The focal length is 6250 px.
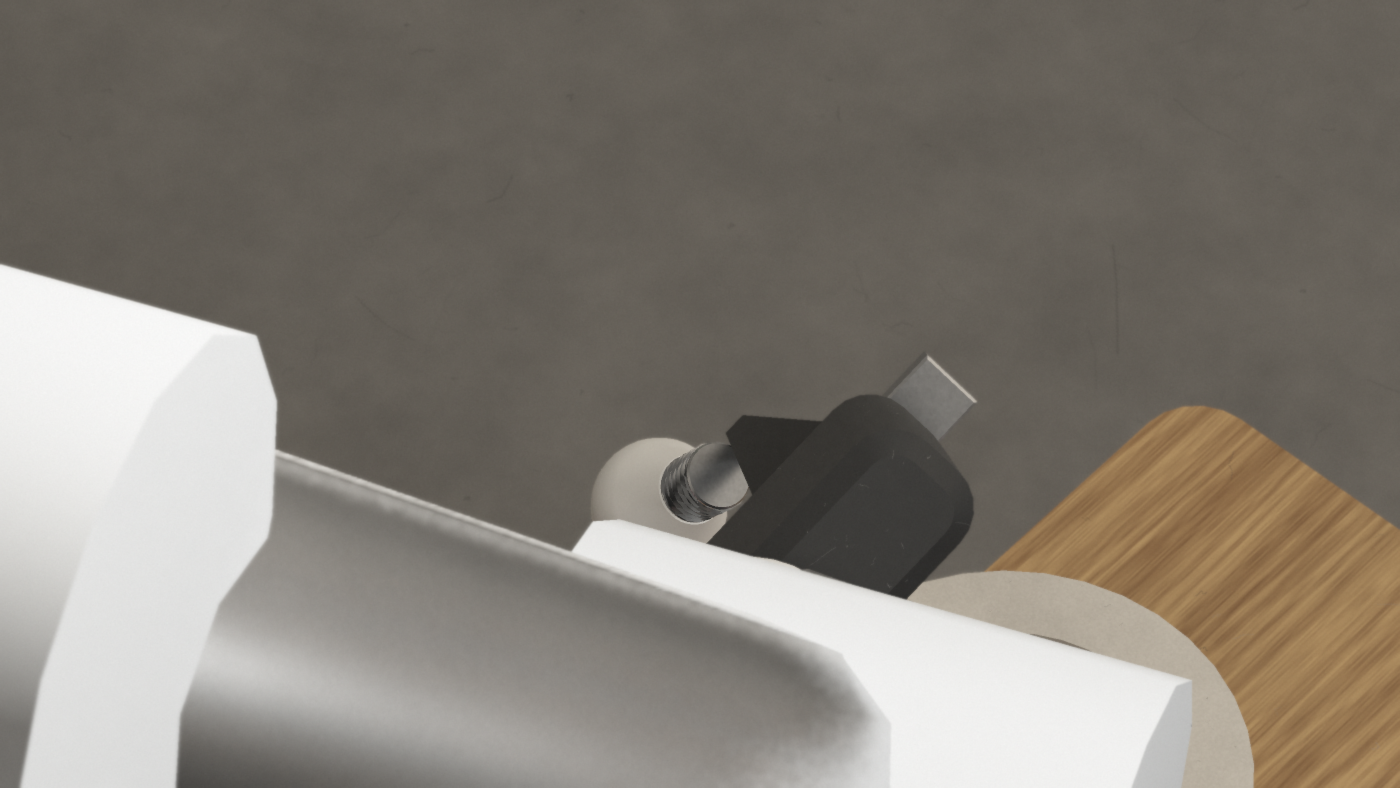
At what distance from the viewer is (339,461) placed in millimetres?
2477

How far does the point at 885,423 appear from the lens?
1.065m

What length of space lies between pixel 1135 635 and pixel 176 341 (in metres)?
0.777

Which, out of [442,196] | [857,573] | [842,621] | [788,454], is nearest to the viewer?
[842,621]

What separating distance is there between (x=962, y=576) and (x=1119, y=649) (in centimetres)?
4.2

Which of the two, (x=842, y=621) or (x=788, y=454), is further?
(x=788, y=454)

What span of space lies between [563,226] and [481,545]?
1738mm

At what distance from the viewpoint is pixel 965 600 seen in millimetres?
1480

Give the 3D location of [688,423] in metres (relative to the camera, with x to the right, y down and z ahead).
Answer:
(-0.005, 0.012, 2.490)

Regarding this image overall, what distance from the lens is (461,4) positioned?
262.5 cm

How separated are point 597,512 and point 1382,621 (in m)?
0.357

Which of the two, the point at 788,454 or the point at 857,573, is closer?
the point at 857,573

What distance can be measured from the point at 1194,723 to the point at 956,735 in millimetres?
583

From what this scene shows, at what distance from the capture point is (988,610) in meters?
1.478

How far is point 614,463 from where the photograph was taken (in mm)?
1234

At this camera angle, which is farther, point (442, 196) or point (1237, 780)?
point (442, 196)

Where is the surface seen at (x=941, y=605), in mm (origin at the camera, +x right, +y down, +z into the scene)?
(57, 50, 1479)

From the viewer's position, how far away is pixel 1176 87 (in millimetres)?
2600

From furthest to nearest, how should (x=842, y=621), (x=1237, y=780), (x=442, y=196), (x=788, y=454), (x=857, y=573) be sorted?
(x=442, y=196) > (x=1237, y=780) > (x=788, y=454) > (x=857, y=573) > (x=842, y=621)

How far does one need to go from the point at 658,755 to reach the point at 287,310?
5.595ft

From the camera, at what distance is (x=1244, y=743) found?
4.774 feet

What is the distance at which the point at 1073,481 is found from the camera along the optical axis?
2474 millimetres

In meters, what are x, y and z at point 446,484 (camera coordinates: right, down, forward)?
(-0.100, 0.036, 2.471)
